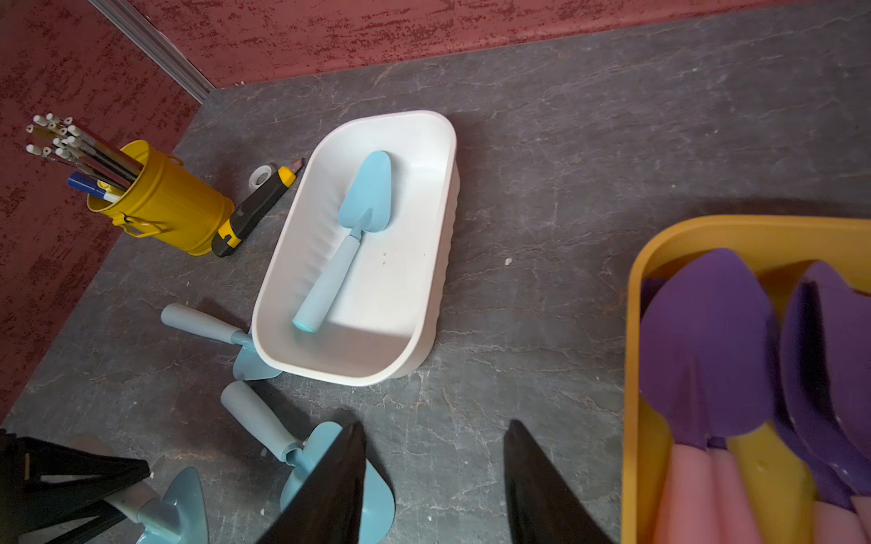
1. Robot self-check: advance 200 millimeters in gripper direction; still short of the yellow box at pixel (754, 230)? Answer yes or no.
No
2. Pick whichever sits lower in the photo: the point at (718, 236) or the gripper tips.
The gripper tips
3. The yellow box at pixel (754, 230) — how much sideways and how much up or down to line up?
189 millimeters to the right, 25 millimeters up
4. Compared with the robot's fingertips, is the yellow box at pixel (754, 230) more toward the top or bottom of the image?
Top
